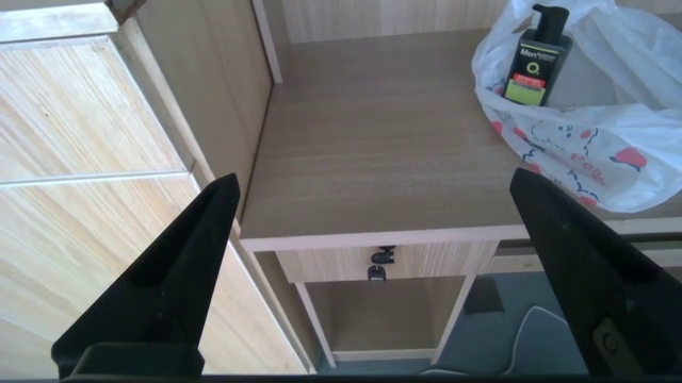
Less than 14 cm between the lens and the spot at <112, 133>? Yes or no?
No

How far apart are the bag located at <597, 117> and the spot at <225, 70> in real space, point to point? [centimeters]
Approx. 39.0 cm

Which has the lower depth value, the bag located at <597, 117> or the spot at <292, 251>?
The bag located at <597, 117>

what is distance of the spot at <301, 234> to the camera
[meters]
Approx. 0.400 m

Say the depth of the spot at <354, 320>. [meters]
Approx. 0.863 m

